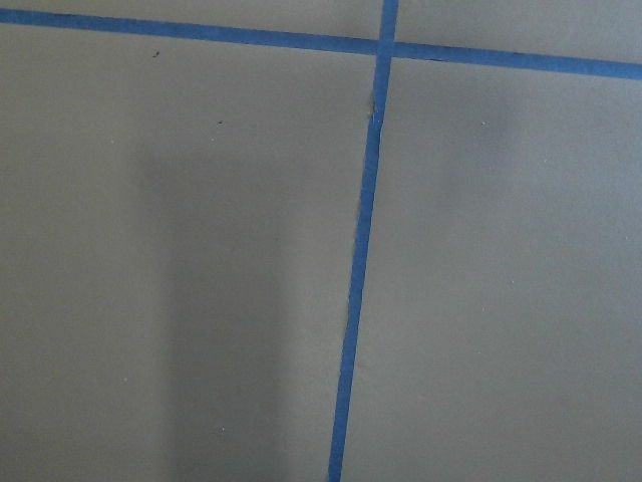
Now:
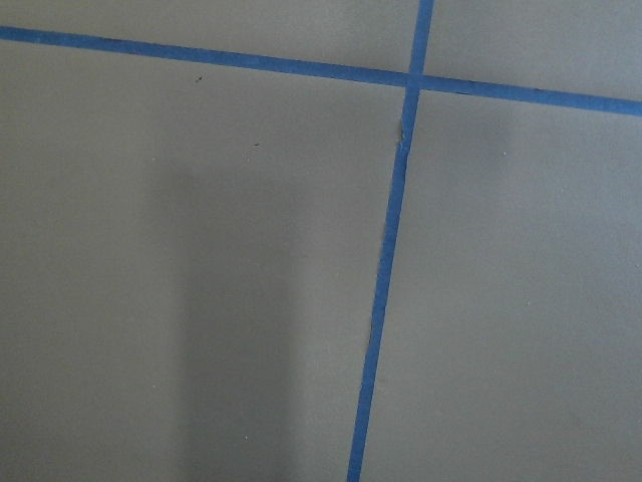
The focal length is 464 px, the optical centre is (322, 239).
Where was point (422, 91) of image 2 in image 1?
[394, 59]
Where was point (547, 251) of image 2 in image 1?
[530, 225]
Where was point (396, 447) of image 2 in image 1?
[379, 433]
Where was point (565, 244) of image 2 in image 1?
[549, 217]
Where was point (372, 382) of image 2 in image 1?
[351, 367]
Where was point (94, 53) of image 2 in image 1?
[44, 30]
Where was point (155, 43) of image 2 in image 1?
[108, 17]
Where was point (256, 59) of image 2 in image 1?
[215, 31]
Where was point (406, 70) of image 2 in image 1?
[376, 37]
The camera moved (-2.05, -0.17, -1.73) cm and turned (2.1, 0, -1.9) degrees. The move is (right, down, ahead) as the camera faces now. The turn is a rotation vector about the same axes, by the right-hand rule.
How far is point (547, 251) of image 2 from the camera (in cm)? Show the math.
Match in image 1: (530, 225)
Lens distortion: small
Without the rotation = (530, 225) rotated by (-2.1, 0, 1.9) degrees = (530, 249)
Shift in x = 530 − 547 = -17 px
Pixels from centre = 530 − 322 = 208 px
Depth = (focal length × move right − pixels from centre × move ahead) ÷ shift = (464 × (-2.05) − 208 × (-1.73)) ÷ (-17) = (-951.2 − (-359.84)) ÷ (-17) = -591.36 ÷ (-17) = 34.8 cm
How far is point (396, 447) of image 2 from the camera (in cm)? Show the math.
Match in image 1: (379, 433)
Lens distortion: small
Without the rotation = (379, 433) rotated by (-2.1, 0, 1.9) degrees = (373, 455)
Shift in x = 373 − 396 = -23 px
Pixels from centre = 373 − 322 = 51 px
Depth = (focal length × move right − pixels from centre × move ahead) ÷ shift = (464 × (-2.05) − 51 × (-1.73)) ÷ (-23) = (-951.2 − (-88.23)) ÷ (-23) = -862.97 ÷ (-23) = 37.5 cm
